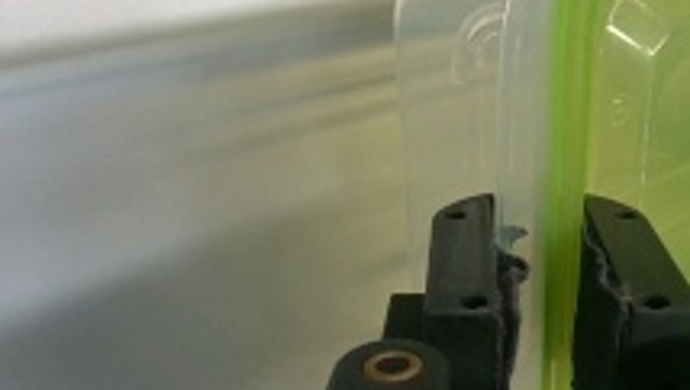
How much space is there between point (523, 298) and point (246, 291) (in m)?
0.085

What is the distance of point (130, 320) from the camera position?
0.501 feet

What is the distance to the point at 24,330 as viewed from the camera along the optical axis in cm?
14.6

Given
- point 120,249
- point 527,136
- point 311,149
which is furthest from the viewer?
point 311,149

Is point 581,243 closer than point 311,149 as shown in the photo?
Yes

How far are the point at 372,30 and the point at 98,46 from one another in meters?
0.073

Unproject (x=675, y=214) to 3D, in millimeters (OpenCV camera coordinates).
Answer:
(85, 5, 169)

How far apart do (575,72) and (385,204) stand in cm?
10.0

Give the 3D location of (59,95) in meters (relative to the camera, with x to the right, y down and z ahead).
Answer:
(-0.061, -0.021, 0.167)

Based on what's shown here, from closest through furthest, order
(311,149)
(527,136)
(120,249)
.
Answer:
(527,136) < (120,249) < (311,149)

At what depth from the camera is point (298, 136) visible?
0.182 meters

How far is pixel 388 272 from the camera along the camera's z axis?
6.93 inches

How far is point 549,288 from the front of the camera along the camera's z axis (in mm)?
91

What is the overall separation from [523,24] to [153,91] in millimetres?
109

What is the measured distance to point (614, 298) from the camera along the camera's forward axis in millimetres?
76

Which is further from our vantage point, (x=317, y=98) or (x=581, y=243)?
(x=317, y=98)

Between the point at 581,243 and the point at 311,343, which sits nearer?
the point at 581,243

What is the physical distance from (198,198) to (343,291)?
1.56 inches

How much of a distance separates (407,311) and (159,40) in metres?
0.106

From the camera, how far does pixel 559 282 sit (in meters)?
0.091

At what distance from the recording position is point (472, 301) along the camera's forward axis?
3.16 inches

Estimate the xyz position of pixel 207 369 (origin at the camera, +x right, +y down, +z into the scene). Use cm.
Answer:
(-2.8, 3.7, 15.4)

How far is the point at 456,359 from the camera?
0.255 feet
